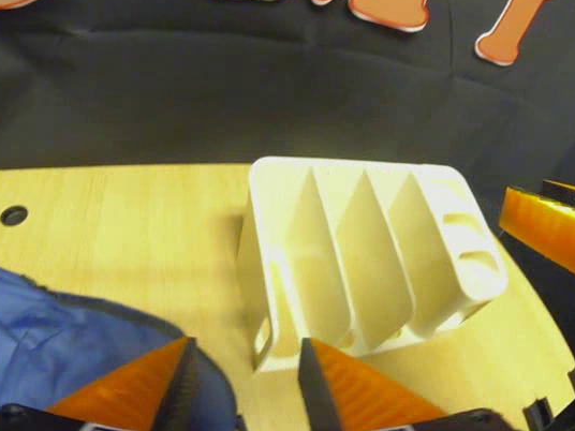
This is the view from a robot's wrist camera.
(1) Give an estimate of the distance between the surface at <357, 65> and the bookshelf located at <371, 254>. In centimetres, please. Return JSON.
Solution: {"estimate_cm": 36.4}
(2) Length of the straight line joining the surface at <437, 231> and the surface at <299, 255>? In centimetres, please. Return JSON.
Solution: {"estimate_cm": 20.1}
(3) Give the depth of the bookshelf located at <371, 254> relative to the camera. In centimetres, please. Return JSON.
Solution: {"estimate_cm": 45.5}
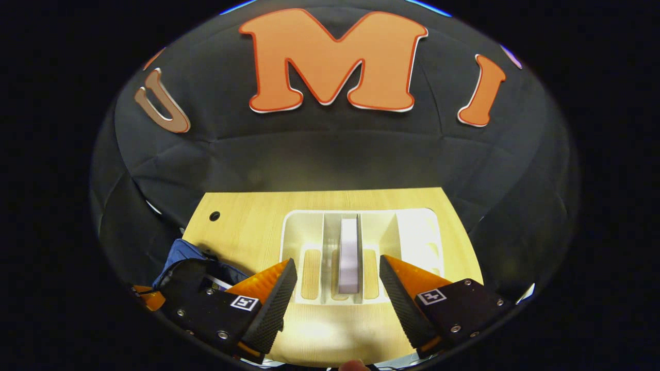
(4) Give an estimate of the distance between the surface at <408, 86> and the surface at <395, 154>. In centimetres, please. Return JSON.
Solution: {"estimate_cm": 23.3}
(5) Length of the straight line joining the surface at <345, 127> and the surface at <445, 146>? In centimetres, please. Return JSON.
Solution: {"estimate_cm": 31.4}
(6) Give the depth of the surface at <445, 146> relative to the camera. In centimetres, please. Return JSON.
Solution: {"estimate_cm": 40.0}
